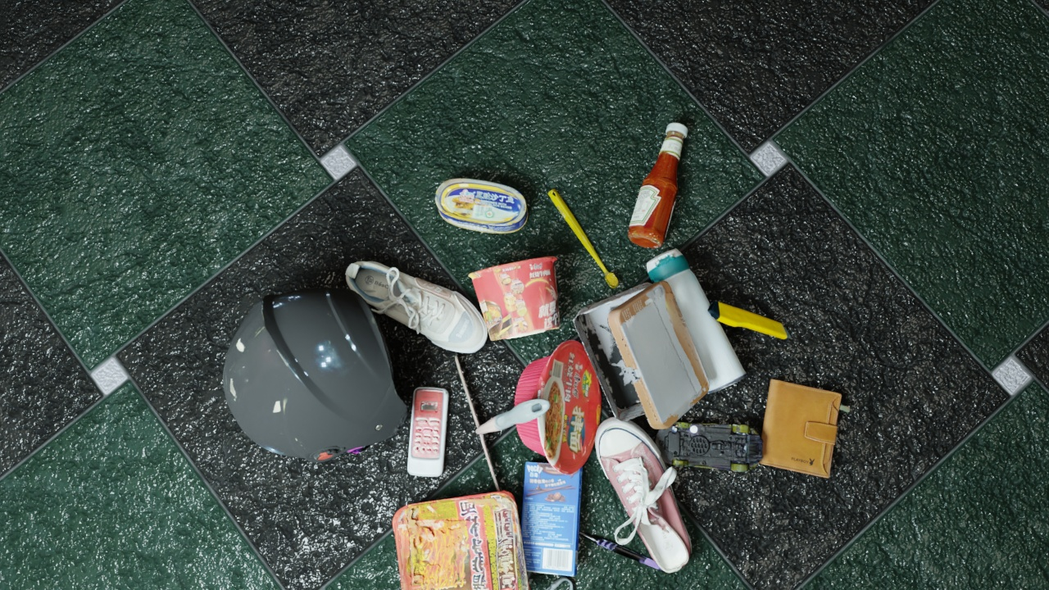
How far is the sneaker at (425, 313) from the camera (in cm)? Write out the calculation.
Edges: (350, 264), (486, 342)
Actual span across the line of sight ~ 24.2 cm
Span in the image = sqrt((486 - 350)**2 + (342 - 264)**2) = 157 px
Focal length ~ 750 px
Distance = focal length * actual span / span in the image = 750 * 24.2 / 157 = 115.6 cm
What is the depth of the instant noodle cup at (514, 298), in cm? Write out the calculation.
Edges: (469, 277), (557, 259)
Actual span across the line of sight ~ 13.6 cm
Span in the image = sqrt((557 - 469)**2 + (277 - 259)**2) = 90 px
Distance = focal length * actual span / span in the image = 750 * 13.6 / 90 = 113.3 cm
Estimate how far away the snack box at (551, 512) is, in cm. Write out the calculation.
Edges: (548, 463), (540, 573)
Actual span across the line of sight ~ 16.4 cm
Span in the image = sqrt((548 - 540)**2 + (573 - 463)**2) = 110 px
Distance = focal length * actual span / span in the image = 750 * 16.4 / 110 = 111.8 cm
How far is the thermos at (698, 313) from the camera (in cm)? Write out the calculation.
Edges: (661, 253), (730, 385)
Actual span across the line of sight ~ 22.9 cm
Span in the image = sqrt((730 - 661)**2 + (385 - 253)**2) = 149 px
Distance = focal length * actual span / span in the image = 750 * 22.9 / 149 = 115.3 cm
